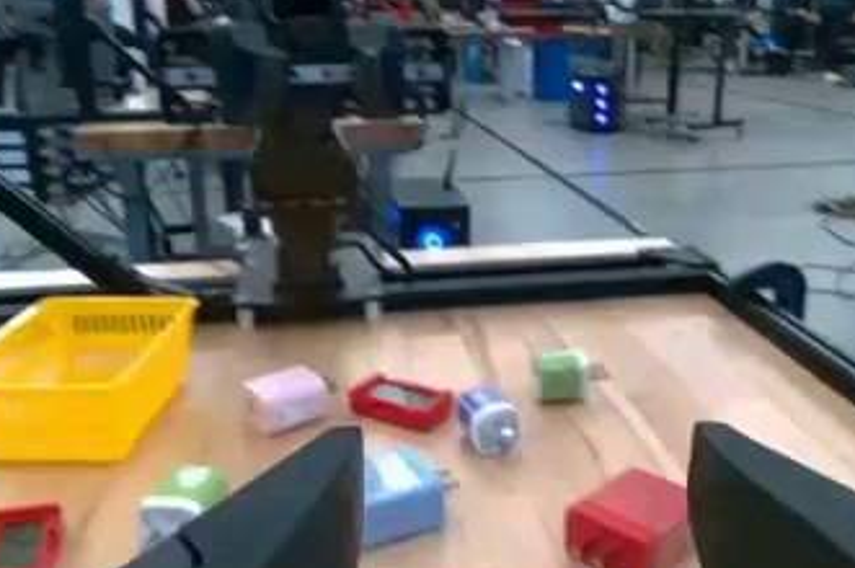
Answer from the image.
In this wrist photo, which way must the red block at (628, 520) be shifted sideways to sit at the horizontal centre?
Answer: left
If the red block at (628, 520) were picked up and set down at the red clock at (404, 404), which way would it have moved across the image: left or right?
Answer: left
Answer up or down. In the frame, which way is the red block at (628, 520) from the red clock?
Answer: down
